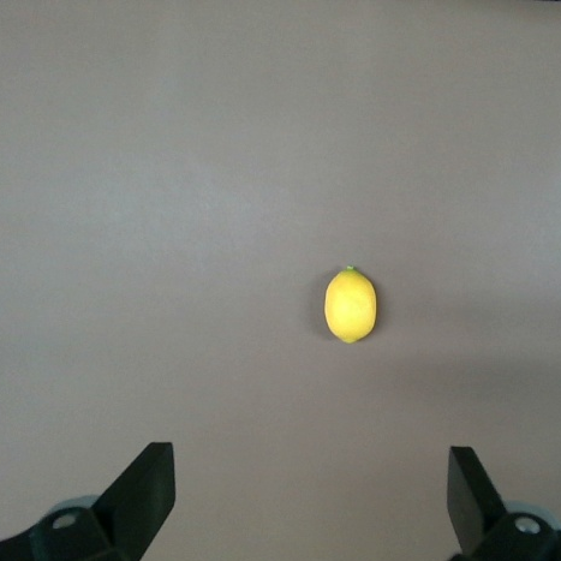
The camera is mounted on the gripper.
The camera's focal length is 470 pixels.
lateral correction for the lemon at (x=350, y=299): 2.0 cm right.
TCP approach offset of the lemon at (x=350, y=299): 38.5 cm.
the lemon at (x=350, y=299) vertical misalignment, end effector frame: 2.1 cm up.
